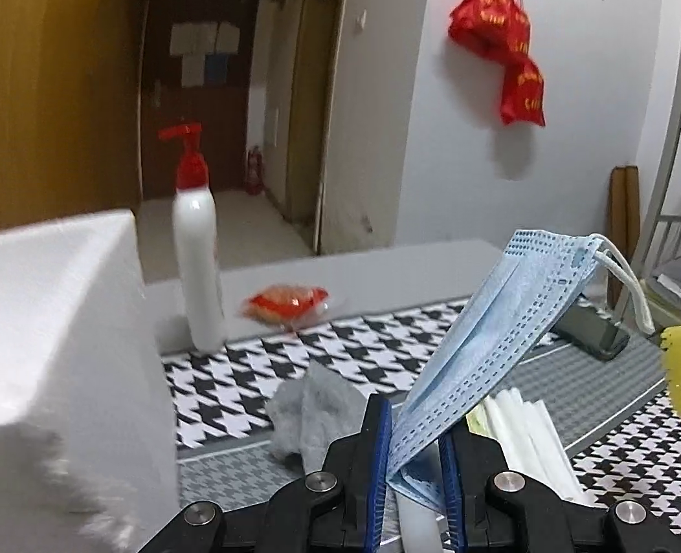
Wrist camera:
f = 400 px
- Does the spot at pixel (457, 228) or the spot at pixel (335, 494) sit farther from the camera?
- The spot at pixel (457, 228).
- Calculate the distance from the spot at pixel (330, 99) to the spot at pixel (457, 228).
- Around 1.01m.
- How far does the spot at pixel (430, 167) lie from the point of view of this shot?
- Around 1.40m.
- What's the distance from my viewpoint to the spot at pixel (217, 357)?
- Around 0.35m.
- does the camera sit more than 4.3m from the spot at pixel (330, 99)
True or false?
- False.
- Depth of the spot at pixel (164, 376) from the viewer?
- Around 0.26m.
